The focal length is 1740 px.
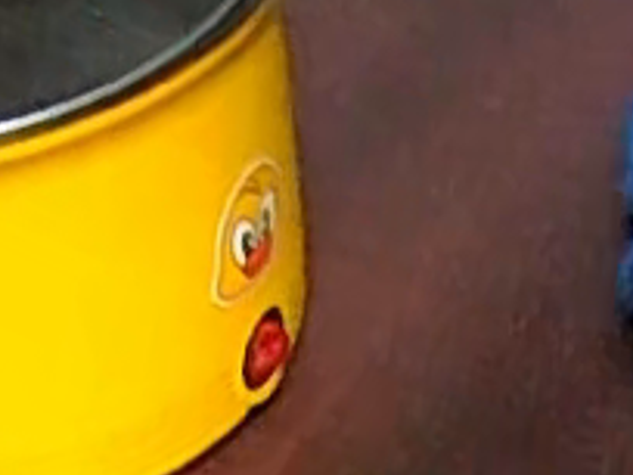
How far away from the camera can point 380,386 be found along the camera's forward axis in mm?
462

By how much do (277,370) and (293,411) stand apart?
1.2cm

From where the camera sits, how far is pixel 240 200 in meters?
0.426

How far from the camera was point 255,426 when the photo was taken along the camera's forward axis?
18.23 inches

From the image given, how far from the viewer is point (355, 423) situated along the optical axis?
1.511 ft

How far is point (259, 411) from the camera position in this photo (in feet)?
1.518

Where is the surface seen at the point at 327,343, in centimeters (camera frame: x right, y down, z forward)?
(0.3, 2.8, 46.2)

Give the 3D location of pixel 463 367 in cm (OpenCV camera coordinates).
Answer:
(4.0, 3.5, 46.6)

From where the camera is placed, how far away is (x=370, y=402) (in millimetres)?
462

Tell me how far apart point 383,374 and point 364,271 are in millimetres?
28

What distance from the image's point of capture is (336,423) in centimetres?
46.1

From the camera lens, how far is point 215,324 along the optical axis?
436 millimetres

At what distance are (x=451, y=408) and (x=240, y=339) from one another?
6.0 centimetres

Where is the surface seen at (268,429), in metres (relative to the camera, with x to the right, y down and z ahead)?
(-0.013, 0.051, 0.463)

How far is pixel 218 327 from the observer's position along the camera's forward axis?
43.7 centimetres
